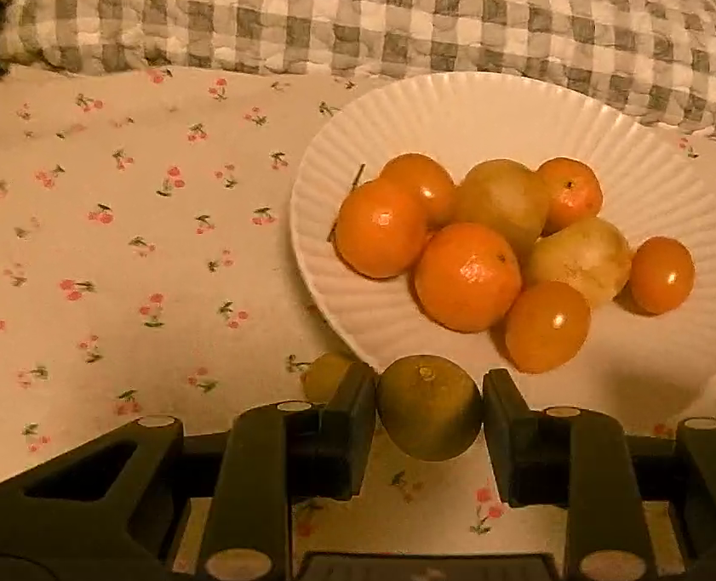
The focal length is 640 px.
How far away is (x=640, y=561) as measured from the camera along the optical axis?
6.0cm

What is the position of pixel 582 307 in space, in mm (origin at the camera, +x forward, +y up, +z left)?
(232, -7, -85)

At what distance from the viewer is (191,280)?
28.7 centimetres

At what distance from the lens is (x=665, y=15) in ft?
1.235

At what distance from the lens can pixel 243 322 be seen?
276 millimetres

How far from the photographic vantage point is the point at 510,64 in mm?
371

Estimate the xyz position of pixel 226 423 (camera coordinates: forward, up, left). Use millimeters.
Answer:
(249, -54, 53)

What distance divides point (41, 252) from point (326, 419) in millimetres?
238

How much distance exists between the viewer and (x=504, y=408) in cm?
12.2

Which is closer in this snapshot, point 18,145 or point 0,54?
point 18,145

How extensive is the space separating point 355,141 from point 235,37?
0.128 meters

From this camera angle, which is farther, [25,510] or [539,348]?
[539,348]

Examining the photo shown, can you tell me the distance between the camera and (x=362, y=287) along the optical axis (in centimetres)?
25.3

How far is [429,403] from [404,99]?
0.211 metres

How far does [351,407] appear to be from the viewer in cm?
11.5

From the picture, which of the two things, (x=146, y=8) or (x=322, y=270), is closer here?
(x=322, y=270)

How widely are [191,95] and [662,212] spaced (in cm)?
27.5

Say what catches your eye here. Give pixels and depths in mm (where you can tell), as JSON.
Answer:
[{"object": "small yellow fruit", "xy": [326, 376]}, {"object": "greenish round fruit", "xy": [430, 406], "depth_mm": 145}, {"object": "white ribbed plate", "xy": [496, 113], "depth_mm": 327}]
